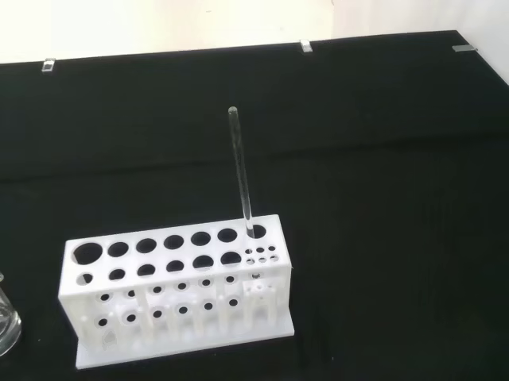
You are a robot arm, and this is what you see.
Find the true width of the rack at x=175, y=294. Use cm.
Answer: About 13.2 centimetres.
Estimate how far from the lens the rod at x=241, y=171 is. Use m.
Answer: About 0.459 metres.
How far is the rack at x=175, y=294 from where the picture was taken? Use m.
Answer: About 0.508 metres.
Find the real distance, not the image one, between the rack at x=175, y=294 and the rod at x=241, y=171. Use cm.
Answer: About 15.3 centimetres.
